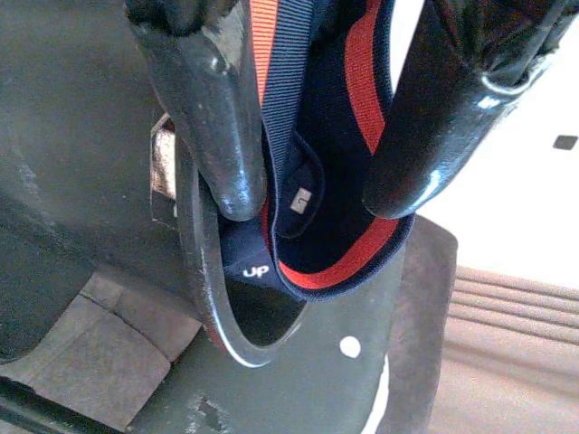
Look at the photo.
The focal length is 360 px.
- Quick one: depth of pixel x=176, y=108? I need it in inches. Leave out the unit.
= 2.4
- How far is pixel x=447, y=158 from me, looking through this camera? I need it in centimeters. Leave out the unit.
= 7.0
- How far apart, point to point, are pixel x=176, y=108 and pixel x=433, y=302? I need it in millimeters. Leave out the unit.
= 751
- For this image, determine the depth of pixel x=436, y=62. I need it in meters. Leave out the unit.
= 0.060
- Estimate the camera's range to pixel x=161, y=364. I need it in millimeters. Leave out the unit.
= 541
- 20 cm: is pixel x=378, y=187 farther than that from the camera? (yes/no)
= no
